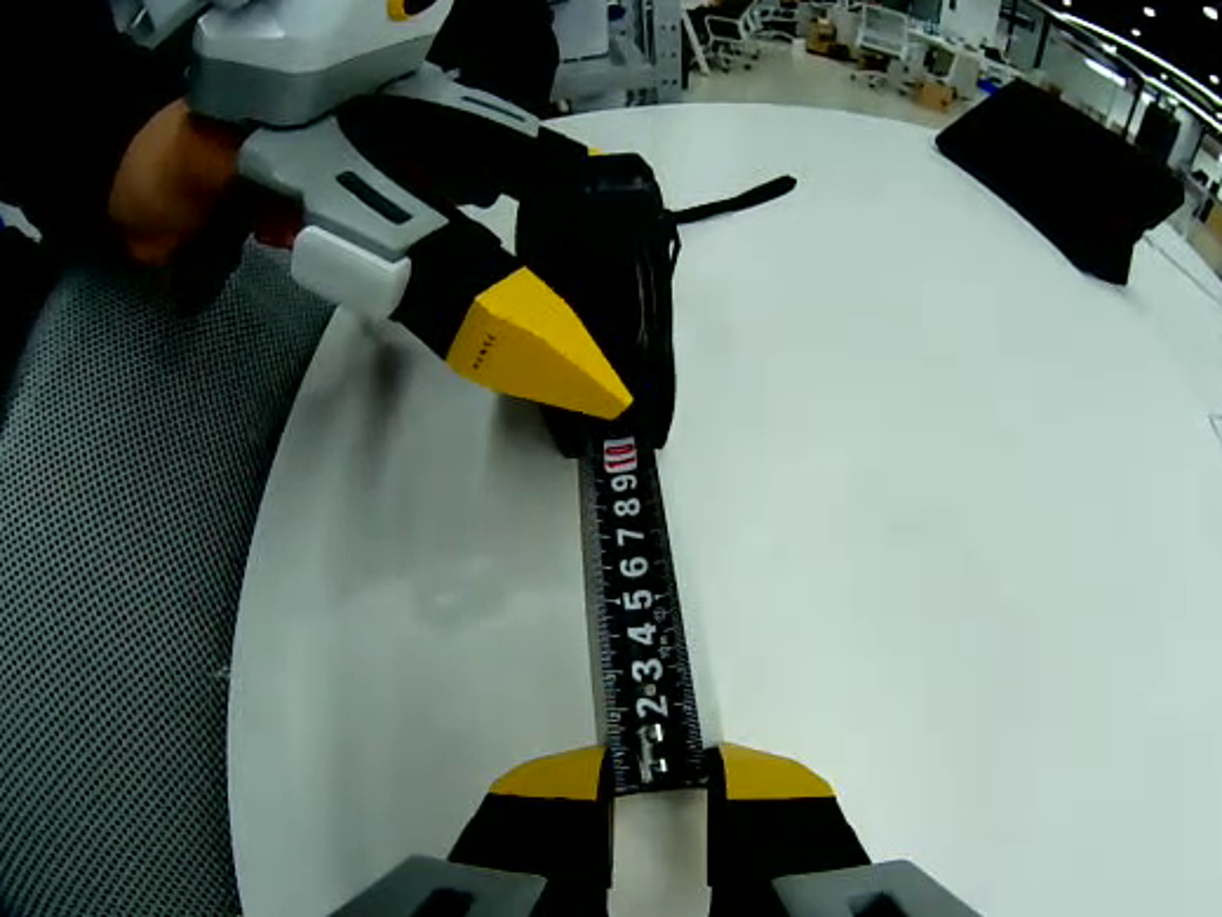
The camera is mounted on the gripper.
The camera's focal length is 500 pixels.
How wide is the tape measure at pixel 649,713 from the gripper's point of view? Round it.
It's about 0.02 meters across.

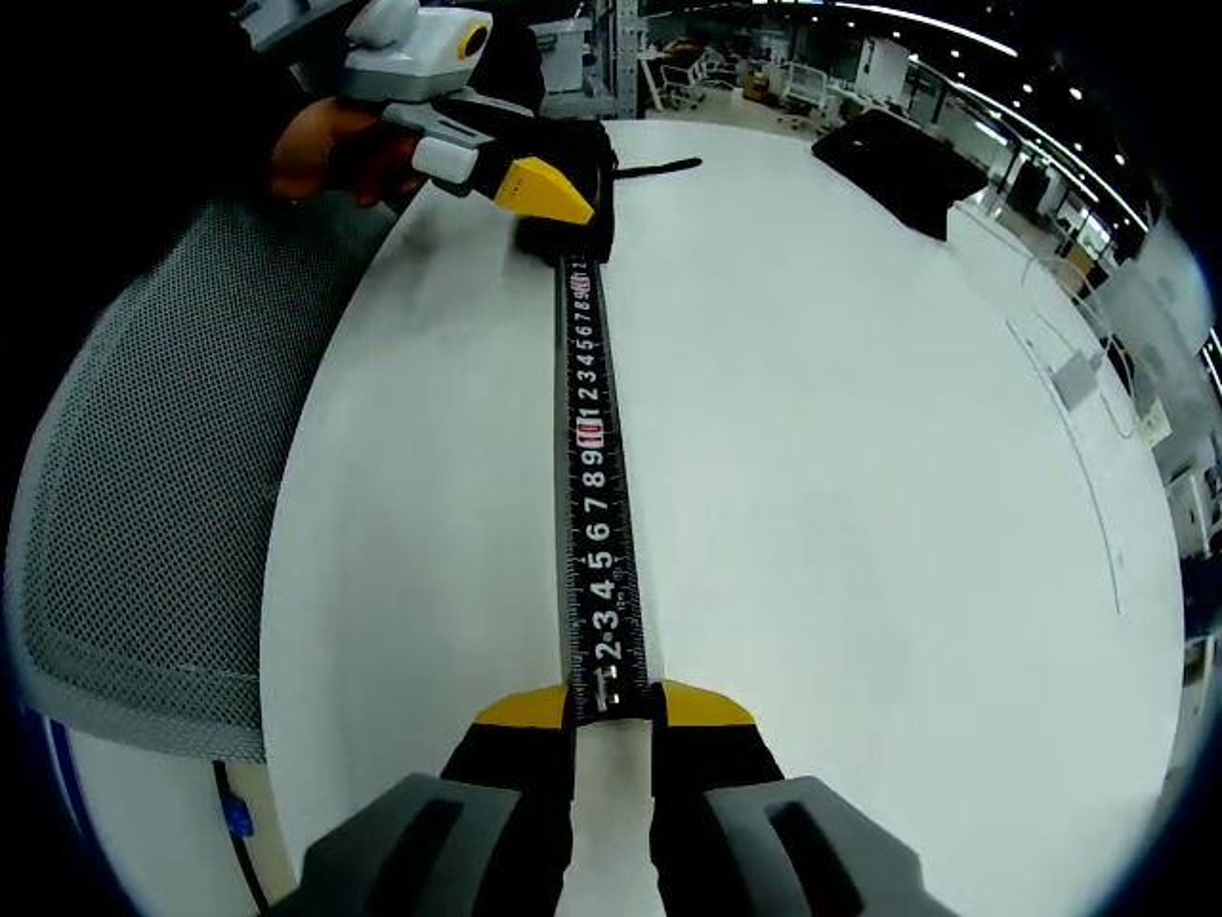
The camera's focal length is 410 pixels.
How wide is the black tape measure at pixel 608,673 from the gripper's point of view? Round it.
It's about 0.02 meters across.

